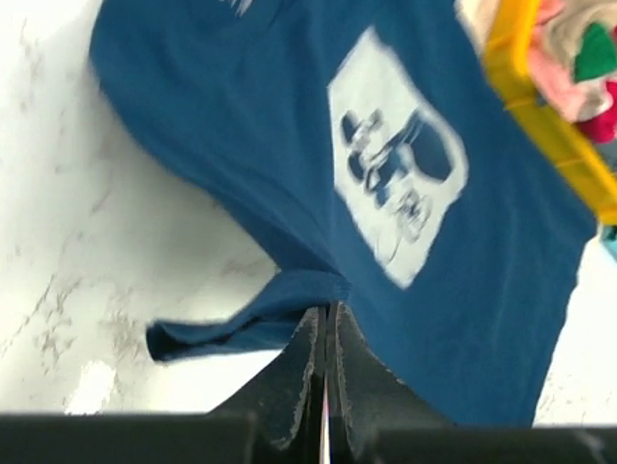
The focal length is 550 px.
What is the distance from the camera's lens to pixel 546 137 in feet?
2.099

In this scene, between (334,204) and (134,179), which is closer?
(134,179)

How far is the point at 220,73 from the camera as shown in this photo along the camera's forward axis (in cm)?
37.6

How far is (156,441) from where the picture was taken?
33 millimetres

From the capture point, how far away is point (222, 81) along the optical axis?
14.71 inches

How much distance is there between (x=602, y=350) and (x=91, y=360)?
70.1 cm

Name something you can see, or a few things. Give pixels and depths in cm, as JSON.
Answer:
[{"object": "navy shirt", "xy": [298, 120], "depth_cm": 41.2}]

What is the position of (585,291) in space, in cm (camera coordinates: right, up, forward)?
(38.4, -8.3, 73.4)

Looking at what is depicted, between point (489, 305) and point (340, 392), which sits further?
point (489, 305)

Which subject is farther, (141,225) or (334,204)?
(334,204)

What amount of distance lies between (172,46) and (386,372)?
0.320m

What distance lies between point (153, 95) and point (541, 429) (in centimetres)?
34.2

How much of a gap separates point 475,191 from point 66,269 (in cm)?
42.0

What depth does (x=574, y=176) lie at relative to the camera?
2.264ft

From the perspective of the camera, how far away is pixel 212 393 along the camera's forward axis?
38.5 cm

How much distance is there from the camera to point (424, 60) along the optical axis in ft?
1.771

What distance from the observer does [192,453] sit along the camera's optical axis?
0.032 meters

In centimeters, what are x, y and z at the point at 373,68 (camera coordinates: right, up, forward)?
(6.0, 14.9, 50.2)
